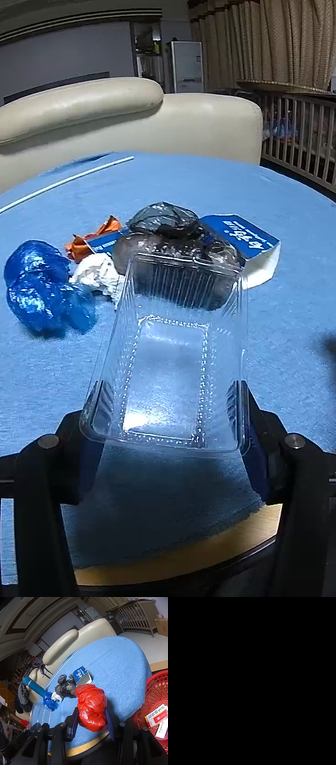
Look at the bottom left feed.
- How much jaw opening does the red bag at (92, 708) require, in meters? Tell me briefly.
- The red bag at (92, 708) is approximately 0.04 metres in width.
